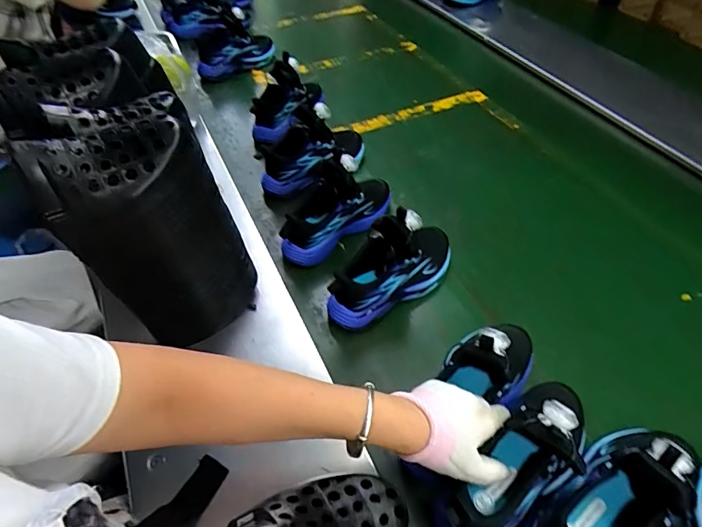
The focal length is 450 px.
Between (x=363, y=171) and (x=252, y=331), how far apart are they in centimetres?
38.4

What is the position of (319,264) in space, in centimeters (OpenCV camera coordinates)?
(-4.8, 0.2, 67.3)

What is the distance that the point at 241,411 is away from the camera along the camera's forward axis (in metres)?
0.35

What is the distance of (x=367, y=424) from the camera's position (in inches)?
14.65

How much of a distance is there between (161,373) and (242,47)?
88.9 centimetres

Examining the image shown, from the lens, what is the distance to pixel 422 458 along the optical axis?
0.39 meters

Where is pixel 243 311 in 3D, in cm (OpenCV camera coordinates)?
(-14.5, 6.4, 60.2)

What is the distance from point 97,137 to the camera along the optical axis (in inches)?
15.62

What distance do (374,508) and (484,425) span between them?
13.8cm

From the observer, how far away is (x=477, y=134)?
90.2 centimetres

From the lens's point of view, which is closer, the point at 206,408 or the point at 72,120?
the point at 206,408

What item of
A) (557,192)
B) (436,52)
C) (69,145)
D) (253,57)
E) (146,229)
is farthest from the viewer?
(436,52)

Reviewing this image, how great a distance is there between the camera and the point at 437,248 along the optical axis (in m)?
0.66

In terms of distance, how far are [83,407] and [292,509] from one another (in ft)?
0.52

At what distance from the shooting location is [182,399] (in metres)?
0.33

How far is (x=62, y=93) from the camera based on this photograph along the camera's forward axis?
496 millimetres

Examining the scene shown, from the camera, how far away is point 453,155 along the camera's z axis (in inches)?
33.47

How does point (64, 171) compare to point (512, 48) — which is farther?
point (512, 48)

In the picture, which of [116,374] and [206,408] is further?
[206,408]

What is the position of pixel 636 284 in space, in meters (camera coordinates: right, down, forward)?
(0.519, 0.037, 0.810)

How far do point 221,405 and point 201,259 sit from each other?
0.19 meters

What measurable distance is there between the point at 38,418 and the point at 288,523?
0.552 ft

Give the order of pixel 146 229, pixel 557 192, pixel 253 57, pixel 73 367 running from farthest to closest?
pixel 253 57, pixel 557 192, pixel 146 229, pixel 73 367
